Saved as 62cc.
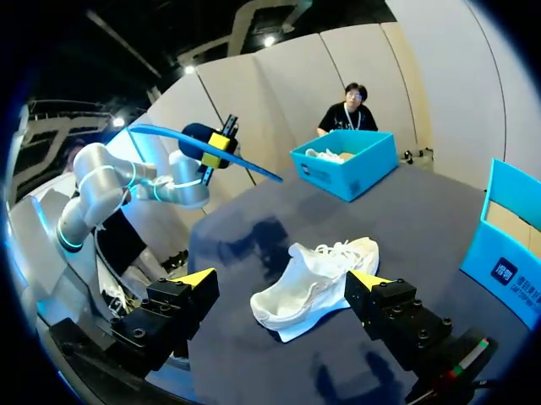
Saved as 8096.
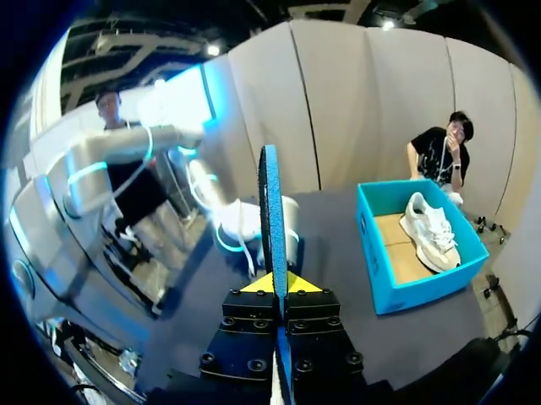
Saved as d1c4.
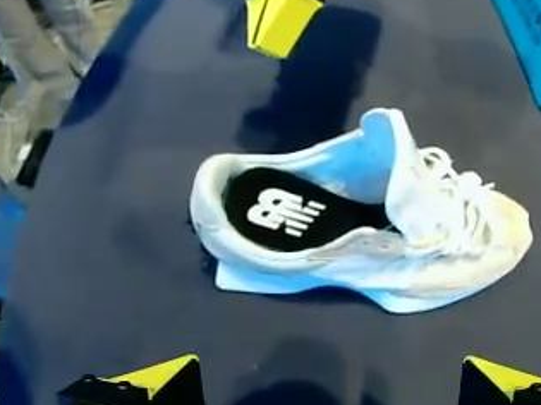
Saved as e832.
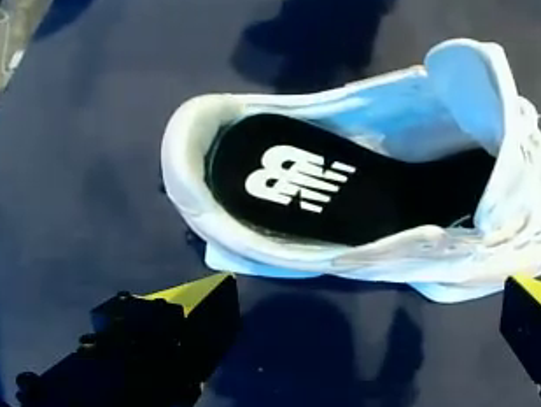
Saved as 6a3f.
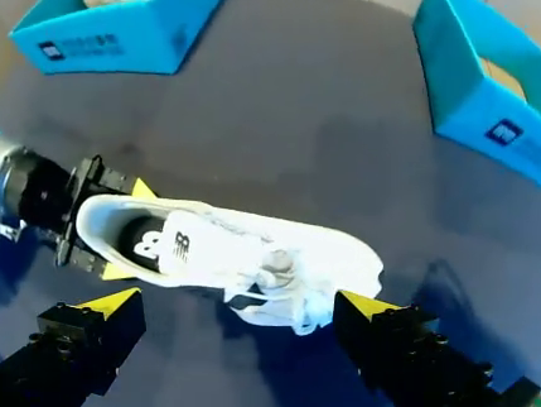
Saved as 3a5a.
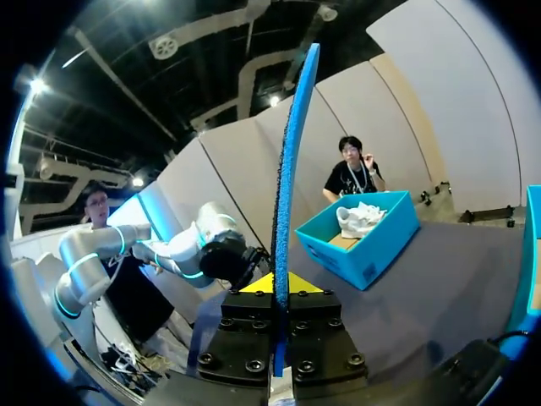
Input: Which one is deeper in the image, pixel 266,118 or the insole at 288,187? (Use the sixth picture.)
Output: pixel 266,118
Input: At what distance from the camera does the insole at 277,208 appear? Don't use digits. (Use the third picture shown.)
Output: twenty-seven centimetres
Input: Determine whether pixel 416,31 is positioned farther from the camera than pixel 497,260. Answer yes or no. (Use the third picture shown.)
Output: yes
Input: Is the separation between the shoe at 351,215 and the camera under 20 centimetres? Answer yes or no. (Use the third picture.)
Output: no
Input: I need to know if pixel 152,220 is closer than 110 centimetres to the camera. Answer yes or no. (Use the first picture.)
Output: no
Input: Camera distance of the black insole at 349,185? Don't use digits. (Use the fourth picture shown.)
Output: twenty centimetres
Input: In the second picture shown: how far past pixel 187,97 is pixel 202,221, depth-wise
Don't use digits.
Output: eighty-seven centimetres
